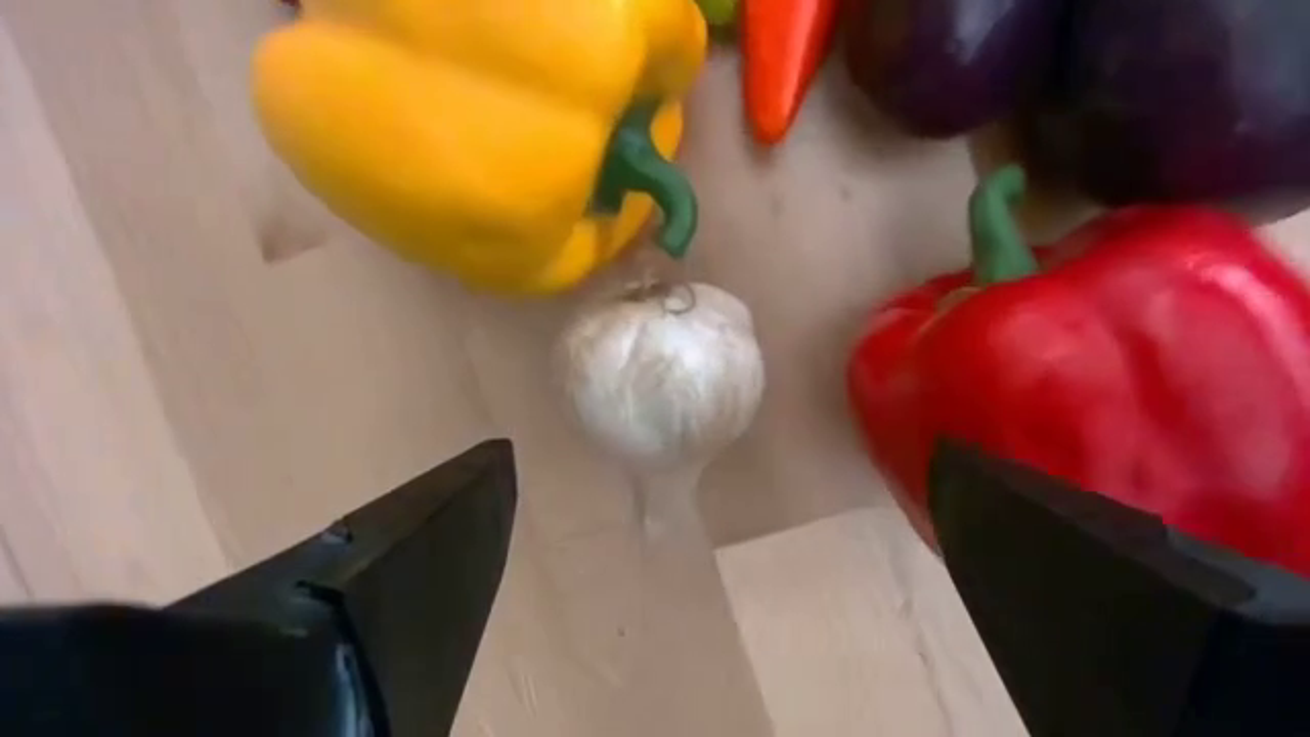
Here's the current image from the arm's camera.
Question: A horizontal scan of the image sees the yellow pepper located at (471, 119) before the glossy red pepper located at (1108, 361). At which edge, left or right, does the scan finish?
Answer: right

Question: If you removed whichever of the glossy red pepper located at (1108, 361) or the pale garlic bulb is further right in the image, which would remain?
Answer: the pale garlic bulb

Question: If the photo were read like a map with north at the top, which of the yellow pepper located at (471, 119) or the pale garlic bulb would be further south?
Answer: the pale garlic bulb

